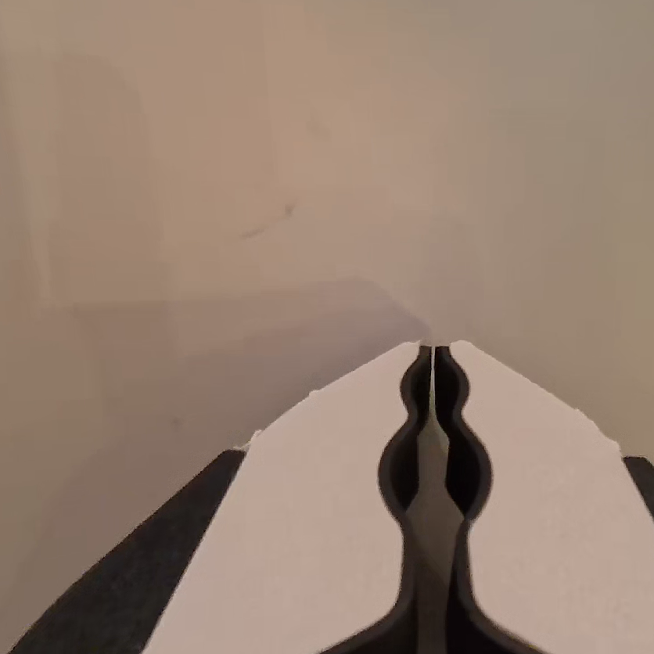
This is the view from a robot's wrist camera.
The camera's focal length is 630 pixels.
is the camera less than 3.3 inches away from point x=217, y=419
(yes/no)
No.
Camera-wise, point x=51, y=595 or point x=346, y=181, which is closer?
Point x=51, y=595.
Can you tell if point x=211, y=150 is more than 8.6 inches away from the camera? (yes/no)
No.
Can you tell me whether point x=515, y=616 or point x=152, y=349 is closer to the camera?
Point x=515, y=616.
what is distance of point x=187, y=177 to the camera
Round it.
Approximately 7 inches.
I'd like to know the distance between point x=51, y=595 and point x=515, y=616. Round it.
Approximately 4 inches.
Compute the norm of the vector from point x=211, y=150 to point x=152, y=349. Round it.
Approximately 2 inches.
